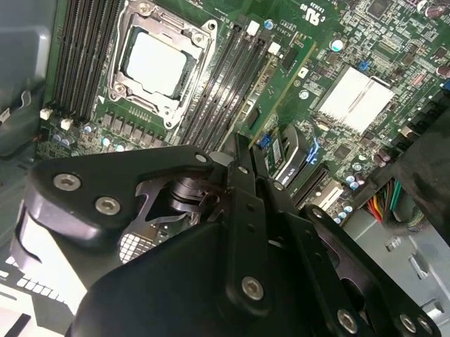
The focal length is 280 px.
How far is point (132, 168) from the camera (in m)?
0.091
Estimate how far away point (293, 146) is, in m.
0.196
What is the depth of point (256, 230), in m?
0.086
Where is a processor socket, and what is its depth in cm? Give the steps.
Position in the image: (158, 60)
Endpoints: (145, 108), (172, 13)
Size in pixels = √((172 − 145)² + (108 − 13)²) = 99 px
Physical size ≈ 8.2 cm
Distance = focal length × physical size / size in pixels = 280 × 8.2 / 99 = 23.2 cm
